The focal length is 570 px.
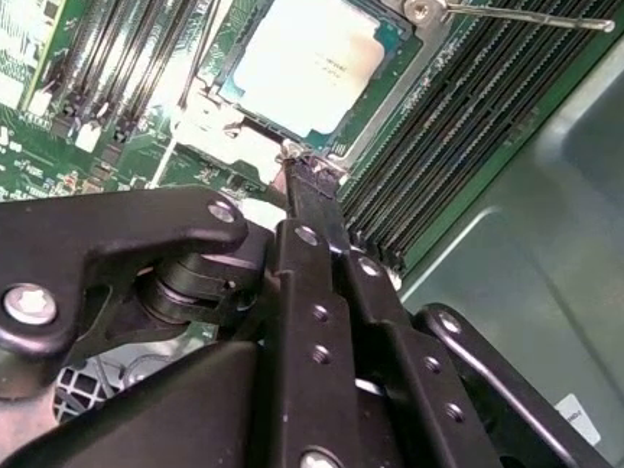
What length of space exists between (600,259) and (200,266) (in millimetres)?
129

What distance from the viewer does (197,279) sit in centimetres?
10.8

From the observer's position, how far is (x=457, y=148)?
0.750 feet

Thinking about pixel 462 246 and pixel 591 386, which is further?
pixel 462 246

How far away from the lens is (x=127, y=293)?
0.11 m

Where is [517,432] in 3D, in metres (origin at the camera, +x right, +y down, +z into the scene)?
(0.037, 0.036, 0.107)

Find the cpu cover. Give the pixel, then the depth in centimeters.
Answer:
(380, 93), 21.6 centimeters

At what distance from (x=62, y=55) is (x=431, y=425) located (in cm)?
17.6

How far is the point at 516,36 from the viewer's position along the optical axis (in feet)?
0.68

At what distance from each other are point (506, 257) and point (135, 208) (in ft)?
0.51

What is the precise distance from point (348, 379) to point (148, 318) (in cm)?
4.5

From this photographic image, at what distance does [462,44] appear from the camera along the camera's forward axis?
0.682ft

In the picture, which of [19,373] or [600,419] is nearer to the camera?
[19,373]

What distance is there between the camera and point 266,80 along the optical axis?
20.4cm

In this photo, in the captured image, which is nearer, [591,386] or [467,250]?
[591,386]

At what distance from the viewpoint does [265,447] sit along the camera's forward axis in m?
0.07

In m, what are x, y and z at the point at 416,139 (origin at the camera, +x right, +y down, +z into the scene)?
(0.040, -0.037, 0.227)

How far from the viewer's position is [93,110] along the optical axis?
204 mm
